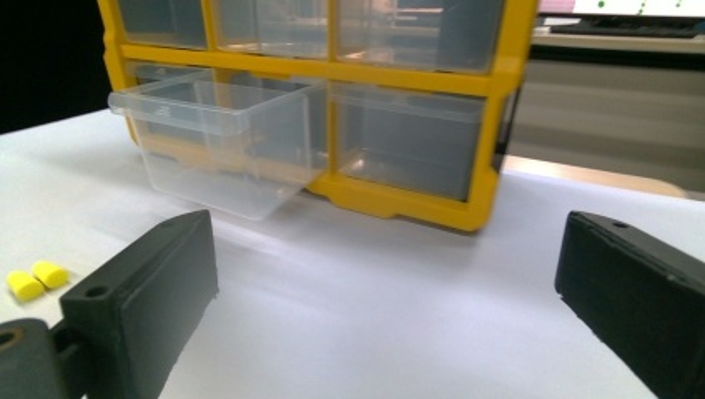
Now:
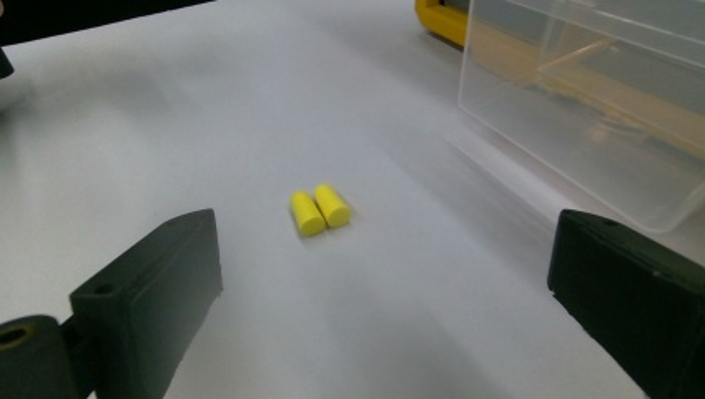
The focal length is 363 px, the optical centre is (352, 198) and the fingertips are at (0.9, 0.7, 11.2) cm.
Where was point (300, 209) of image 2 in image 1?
[16, 280]
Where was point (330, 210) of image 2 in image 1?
[45, 275]
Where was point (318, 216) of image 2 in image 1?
[34, 282]
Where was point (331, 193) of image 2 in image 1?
[48, 265]
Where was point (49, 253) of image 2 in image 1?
out of view
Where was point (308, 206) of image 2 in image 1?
[24, 277]
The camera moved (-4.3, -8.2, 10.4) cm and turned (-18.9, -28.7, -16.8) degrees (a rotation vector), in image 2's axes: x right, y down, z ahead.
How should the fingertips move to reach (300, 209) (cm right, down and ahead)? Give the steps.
Match in image 1: (16, 280)
Lens distortion: small
Corrected for the turn = (16, 280) rotated by (18.9, 28.7, 16.8) degrees = (266, 99)
Shift in y = 99 − 209 = -110 px
Pixels from centre = 99 − 198 = -99 px
Depth = (focal length × move down − pixels from centre × move ahead) / shift = (363 × (-8.2) − (-99) × 10.4) / (-110) = (-2976.6 − (-1029.6)) / (-110) = -1947 / (-110) = 17.7 cm
Right of the camera = (x − centre x) × depth / focal length = (300 − 352) × 17.7 / 363 = -2.5 cm
Down from the camera = (y − centre y) × depth / focal length = (209 − 198) × 17.7 / 363 = 0.5 cm
Offset = (right, down, depth) − fingertips = (-2.5, 0.5, 17.7) − (0.9, 0.7, 11.2) = (-3.4, -0.2, 6.5) cm
Between the fingers? no
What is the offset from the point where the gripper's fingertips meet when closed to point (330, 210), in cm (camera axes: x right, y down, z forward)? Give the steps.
Match in image 1: (45, 275)
Lens distortion: small
Corrected for the turn = (45, 275) rotated by (18.9, 28.7, 16.8) degrees = (283, 100)
Shift in y = 100 − 210 = -110 px
Pixels from centre = 100 − 198 = -98 px
Depth = (focal length × move down − pixels from centre × move ahead) / shift = (363 × (-8.2) − (-98) × 10.4) / (-110) = (-2976.6 − (-1019.2)) / (-110) = -1957.4 / (-110) = 17.8 cm
Right of the camera = (x − centre x) × depth / focal length = (330 − 352) × 17.8 / 363 = -1.1 cm
Down from the camera = (y − centre y) × depth / focal length = (210 − 198) × 17.8 / 363 = 0.6 cm
Offset = (right, down, depth) − fingertips = (-1.1, 0.6, 17.8) − (0.9, 0.7, 11.2) = (-2.0, -0.1, 6.6) cm
Between the fingers? no
